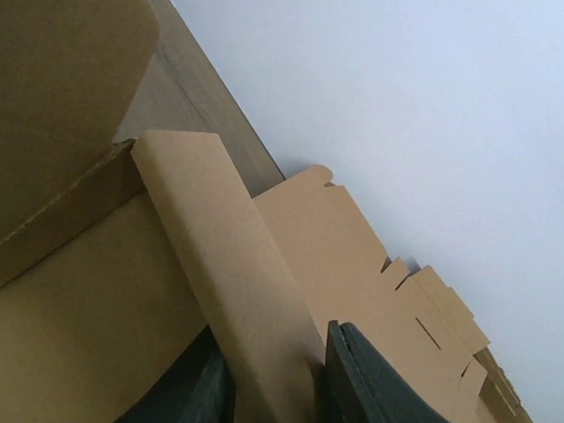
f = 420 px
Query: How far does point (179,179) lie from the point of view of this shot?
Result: About 8.4 centimeters
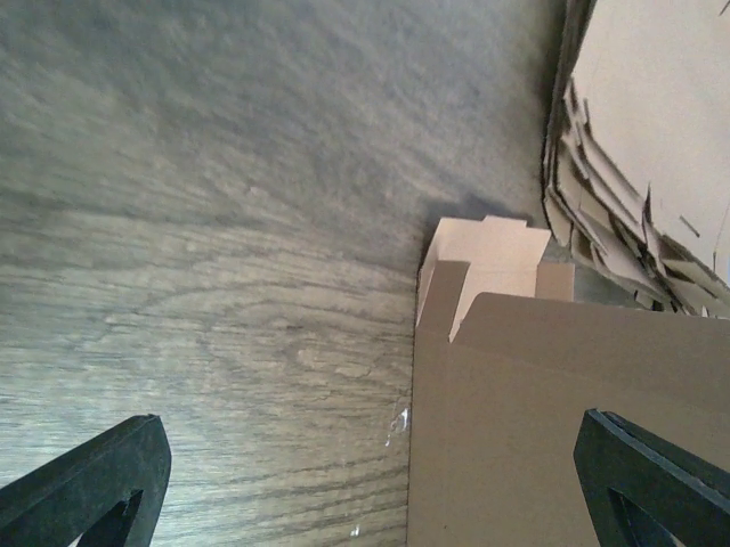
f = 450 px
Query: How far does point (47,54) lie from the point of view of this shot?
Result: About 13.6 centimeters
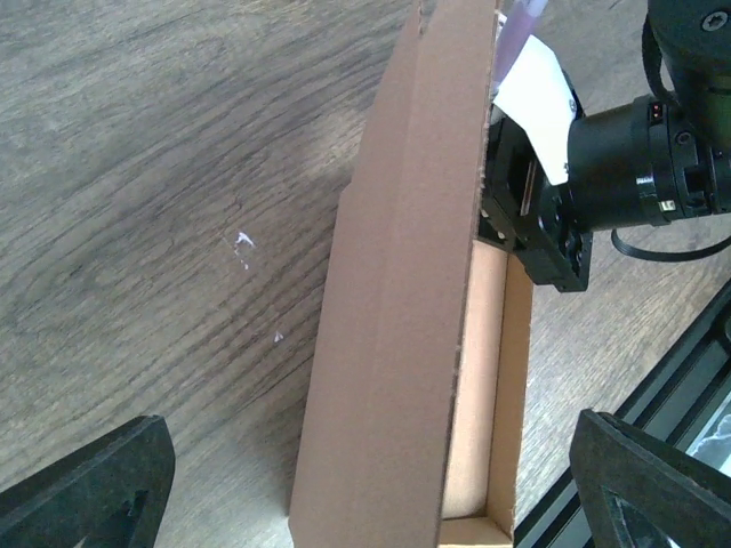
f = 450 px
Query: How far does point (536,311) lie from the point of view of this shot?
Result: About 32.7 centimeters
